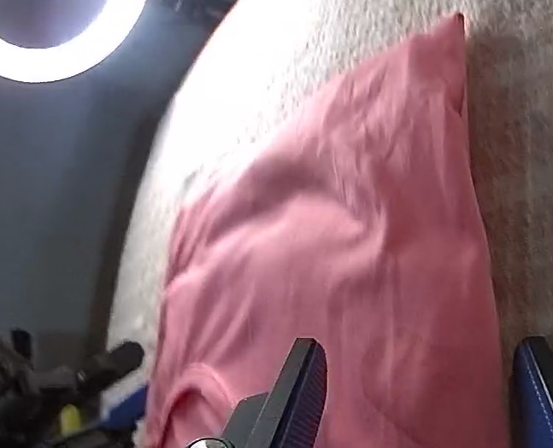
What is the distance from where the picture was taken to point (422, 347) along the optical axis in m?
0.119

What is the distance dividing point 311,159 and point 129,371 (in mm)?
217

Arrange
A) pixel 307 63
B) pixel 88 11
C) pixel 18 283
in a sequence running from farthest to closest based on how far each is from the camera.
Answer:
pixel 18 283 > pixel 88 11 > pixel 307 63

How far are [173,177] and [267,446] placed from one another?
17.95 inches

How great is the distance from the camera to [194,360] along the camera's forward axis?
0.787ft

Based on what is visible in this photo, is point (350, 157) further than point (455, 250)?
Yes

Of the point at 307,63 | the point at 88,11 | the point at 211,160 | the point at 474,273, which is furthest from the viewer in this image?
the point at 88,11

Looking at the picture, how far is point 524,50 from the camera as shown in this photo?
0.485 feet

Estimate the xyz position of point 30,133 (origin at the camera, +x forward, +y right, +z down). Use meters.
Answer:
(2.433, -1.288, -0.438)

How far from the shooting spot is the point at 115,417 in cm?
33.8

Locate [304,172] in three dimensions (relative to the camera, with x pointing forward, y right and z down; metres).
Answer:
(0.199, 0.011, -0.020)

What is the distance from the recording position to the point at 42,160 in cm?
247.4

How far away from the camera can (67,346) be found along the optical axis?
8.147 feet

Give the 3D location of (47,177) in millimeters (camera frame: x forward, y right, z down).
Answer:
(2491, -1195, -222)

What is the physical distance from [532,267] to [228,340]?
0.410ft

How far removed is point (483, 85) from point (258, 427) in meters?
0.131

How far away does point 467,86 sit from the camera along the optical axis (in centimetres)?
16.6

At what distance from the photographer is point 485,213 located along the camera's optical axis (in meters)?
0.145

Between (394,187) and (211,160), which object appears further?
(211,160)

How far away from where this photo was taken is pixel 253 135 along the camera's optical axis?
34.0 centimetres

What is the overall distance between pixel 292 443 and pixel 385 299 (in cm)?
5.4

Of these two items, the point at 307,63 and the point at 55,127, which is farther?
the point at 55,127

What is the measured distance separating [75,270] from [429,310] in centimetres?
268.5
